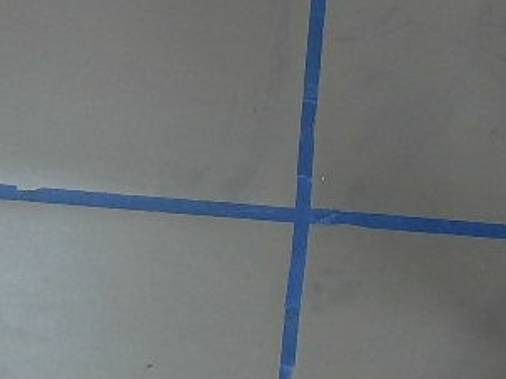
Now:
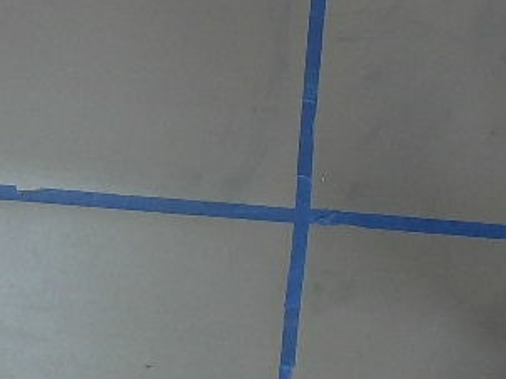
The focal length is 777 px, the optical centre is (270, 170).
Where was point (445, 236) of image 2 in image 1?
[445, 235]
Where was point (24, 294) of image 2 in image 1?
[24, 294]
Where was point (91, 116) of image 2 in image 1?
[91, 115]
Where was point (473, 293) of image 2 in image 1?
[473, 292]
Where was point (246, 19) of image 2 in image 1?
[246, 19]
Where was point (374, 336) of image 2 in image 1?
[375, 336]
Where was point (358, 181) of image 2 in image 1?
[358, 180]
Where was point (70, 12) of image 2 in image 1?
[71, 12]
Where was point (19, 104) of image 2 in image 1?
[19, 104]
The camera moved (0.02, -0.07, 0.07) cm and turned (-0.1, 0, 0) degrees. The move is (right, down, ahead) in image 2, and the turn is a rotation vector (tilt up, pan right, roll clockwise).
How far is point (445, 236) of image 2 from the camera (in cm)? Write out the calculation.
Match in image 1: (445, 235)
Lens distortion: small
With the camera's turn undone = (445, 235) rotated by (0.1, 0, 0) degrees = (445, 234)
Shift in y = 234 - 236 = -2 px, too small to triangulate
Estimated depth ~ 52.3 cm
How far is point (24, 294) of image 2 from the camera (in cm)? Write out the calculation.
Match in image 1: (24, 294)
Lens distortion: small
With the camera's turn undone = (24, 294) rotated by (0.1, 0, 0) degrees = (24, 293)
Shift in y = 293 - 294 = -1 px, too small to triangulate
Estimated depth ~ 51.8 cm
